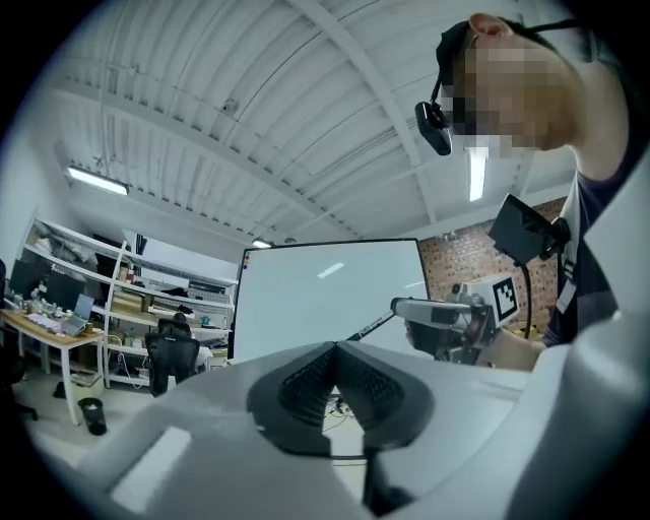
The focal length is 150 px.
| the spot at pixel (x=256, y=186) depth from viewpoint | 182 cm |
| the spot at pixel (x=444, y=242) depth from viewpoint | 213 cm |
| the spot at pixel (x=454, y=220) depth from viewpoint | 208 cm |
